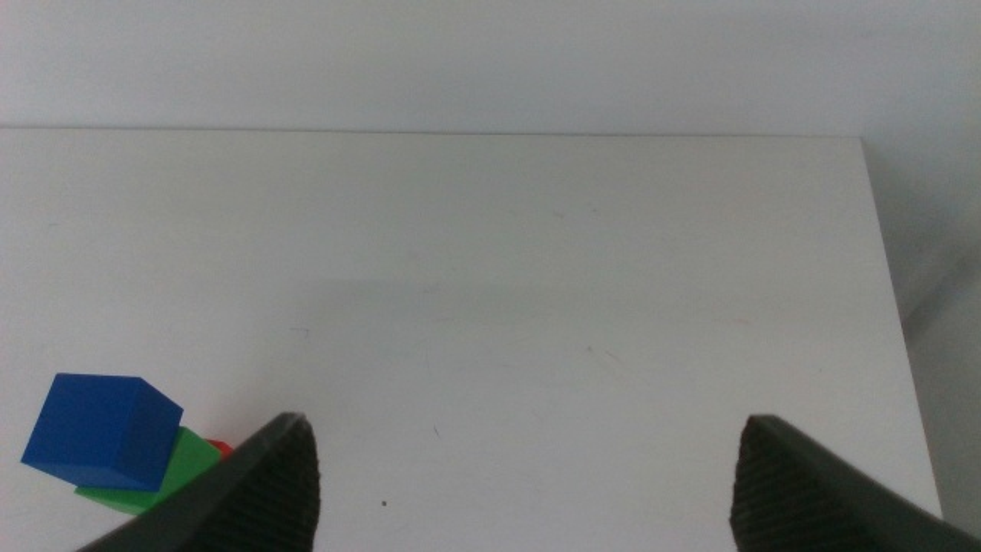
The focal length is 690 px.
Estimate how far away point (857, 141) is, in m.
0.618
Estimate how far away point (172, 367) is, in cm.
56.6
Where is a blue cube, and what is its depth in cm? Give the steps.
Location: (103, 436)
Edge pixels: (85, 485), (129, 377)
Size in the image = sqrt((129 - 85)^2 + (485 - 377)^2) = 117 px
Physical size ≈ 7.0 cm
Distance from the camera = focal length * physical size / size in the image = 690 * 7.0 / 117 = 41.3 cm
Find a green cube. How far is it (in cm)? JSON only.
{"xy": [195, 454], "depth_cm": 42.7}
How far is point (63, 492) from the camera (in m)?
0.517
